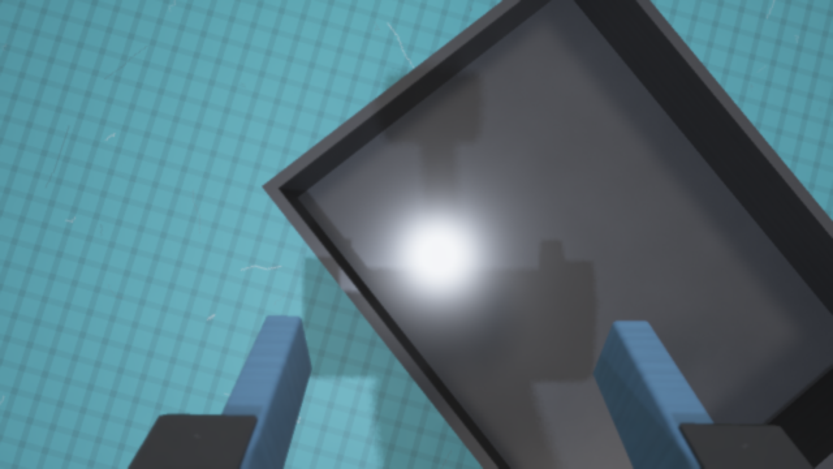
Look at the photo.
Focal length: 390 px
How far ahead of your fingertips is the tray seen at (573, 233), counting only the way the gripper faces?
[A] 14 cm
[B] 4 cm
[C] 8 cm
C
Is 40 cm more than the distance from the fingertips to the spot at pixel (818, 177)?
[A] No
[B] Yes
B
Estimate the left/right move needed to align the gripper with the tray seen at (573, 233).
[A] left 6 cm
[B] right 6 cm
B
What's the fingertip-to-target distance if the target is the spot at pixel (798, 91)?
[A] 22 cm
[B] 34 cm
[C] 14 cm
A
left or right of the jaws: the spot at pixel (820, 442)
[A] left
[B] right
B
